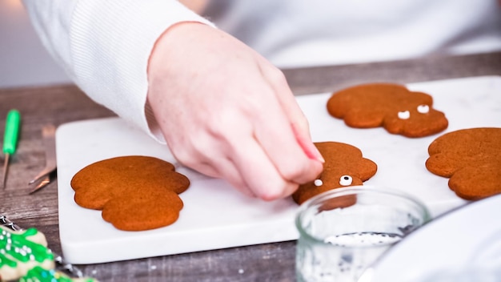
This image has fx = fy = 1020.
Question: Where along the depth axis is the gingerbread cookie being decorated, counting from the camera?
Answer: approximately 26 in

